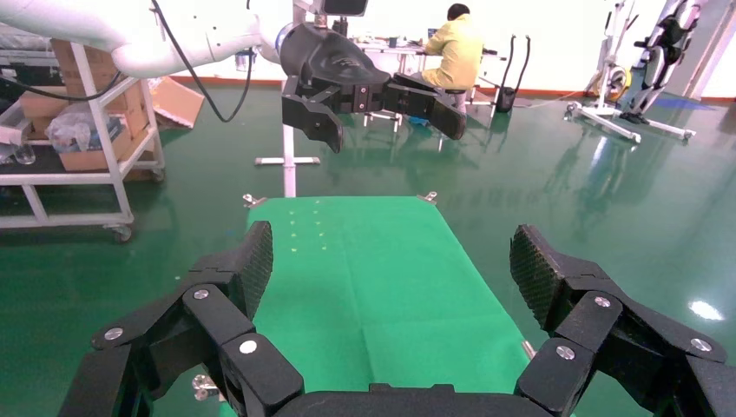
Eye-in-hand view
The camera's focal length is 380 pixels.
Farther one, the spot at x=377, y=359 or the spot at x=65, y=346? Reply in plain English.
Answer: Of the spot at x=377, y=359 and the spot at x=65, y=346, the one with the larger depth is the spot at x=65, y=346.
Can you see whether the spot at x=426, y=360 or the spot at x=540, y=71 is farther from the camera? Reply in plain English.
Answer: Given the spot at x=426, y=360 and the spot at x=540, y=71, the farther one from the lens is the spot at x=540, y=71.
Which is nearer to the camera, would you say: the spot at x=572, y=66 or the spot at x=73, y=176? Reply in plain English.
Answer: Of the spot at x=572, y=66 and the spot at x=73, y=176, the shallower in depth is the spot at x=73, y=176.
Between the spot at x=572, y=66 and the spot at x=73, y=176, what's the distance? Reply in plain English.
Answer: The spot at x=572, y=66 and the spot at x=73, y=176 are 5.73 metres apart.
